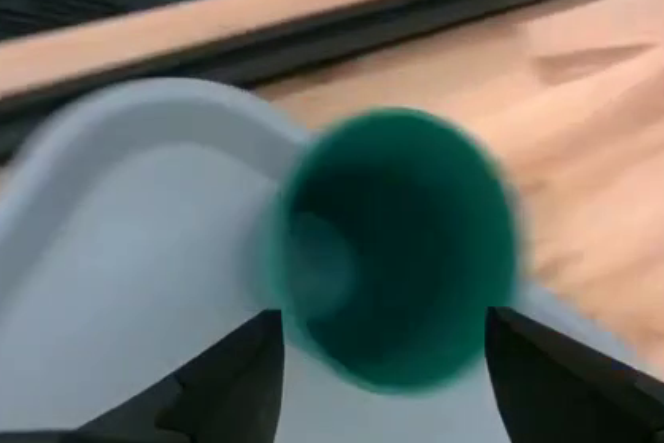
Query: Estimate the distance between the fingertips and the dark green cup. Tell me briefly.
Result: Around 10.4 cm to the dark green cup.
